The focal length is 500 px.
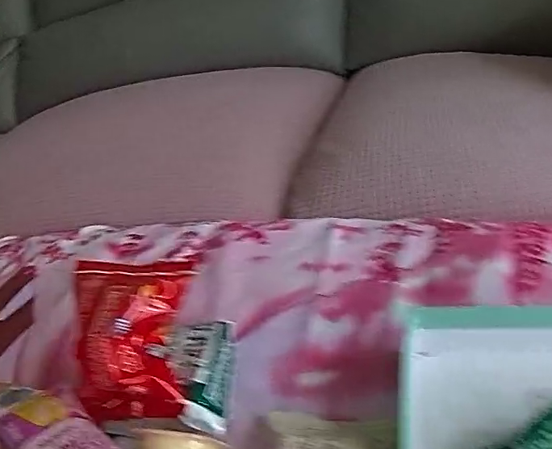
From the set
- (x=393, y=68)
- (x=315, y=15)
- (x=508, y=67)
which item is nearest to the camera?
(x=508, y=67)

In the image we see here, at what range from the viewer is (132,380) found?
0.206 m

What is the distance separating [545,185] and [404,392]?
27.4cm

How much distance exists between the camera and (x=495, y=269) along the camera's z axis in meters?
0.287

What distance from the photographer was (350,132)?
0.545 meters

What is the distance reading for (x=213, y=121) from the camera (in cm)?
65.3

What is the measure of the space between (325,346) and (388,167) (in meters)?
0.236

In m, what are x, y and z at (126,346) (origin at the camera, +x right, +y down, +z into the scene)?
(-0.069, 0.052, 0.215)

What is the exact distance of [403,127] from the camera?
1.692 feet

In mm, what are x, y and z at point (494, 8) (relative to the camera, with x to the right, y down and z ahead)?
(362, -404, 766)

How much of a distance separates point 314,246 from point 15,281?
25.1 centimetres

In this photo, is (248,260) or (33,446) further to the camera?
(248,260)

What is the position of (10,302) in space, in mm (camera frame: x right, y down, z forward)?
(-214, 50, 355)

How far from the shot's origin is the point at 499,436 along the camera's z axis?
0.192 meters

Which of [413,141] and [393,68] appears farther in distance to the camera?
[393,68]

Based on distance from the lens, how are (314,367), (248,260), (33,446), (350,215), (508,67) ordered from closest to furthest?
(33,446) < (314,367) < (248,260) < (350,215) < (508,67)

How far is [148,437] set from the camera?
0.190 metres

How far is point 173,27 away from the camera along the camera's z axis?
927 millimetres

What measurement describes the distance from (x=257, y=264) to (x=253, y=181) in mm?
193

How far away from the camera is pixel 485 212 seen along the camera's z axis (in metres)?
0.367

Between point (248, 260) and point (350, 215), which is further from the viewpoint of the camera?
point (350, 215)

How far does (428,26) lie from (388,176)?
1.699 ft

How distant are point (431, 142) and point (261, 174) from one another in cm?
17.8
